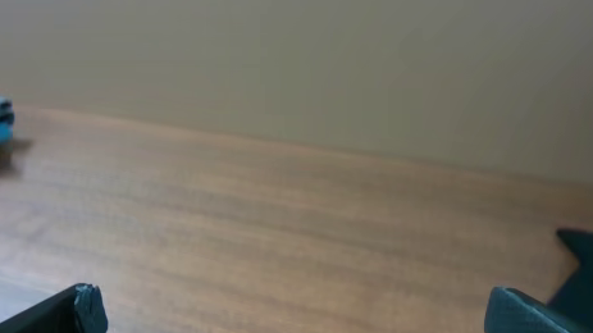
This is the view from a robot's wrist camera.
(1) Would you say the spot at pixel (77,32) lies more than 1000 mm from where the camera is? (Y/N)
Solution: N
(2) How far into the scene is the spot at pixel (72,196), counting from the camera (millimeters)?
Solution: It's 488 mm away.
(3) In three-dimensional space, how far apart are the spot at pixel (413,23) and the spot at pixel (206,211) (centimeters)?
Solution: roughly 34.8 cm
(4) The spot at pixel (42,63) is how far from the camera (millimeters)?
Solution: 717 mm from the camera.
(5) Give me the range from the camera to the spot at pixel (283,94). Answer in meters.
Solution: I'd say 0.621 m.
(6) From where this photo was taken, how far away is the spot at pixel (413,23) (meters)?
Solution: Somewhere near 0.528 m.
